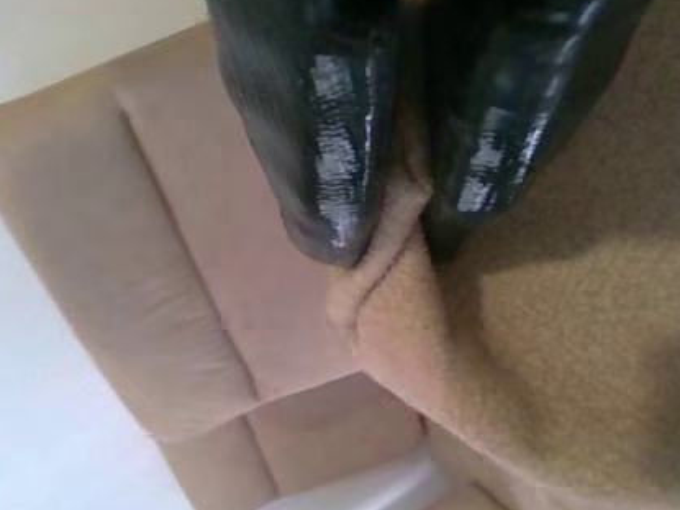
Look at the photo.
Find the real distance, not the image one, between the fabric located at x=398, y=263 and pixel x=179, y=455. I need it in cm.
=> 97.1 centimeters
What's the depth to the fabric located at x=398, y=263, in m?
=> 0.089 meters
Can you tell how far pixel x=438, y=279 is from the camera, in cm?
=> 9.6 centimeters
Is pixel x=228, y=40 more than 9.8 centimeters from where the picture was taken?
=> no
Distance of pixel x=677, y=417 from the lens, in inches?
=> 3.5 inches
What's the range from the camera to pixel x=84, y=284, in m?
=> 0.803 meters
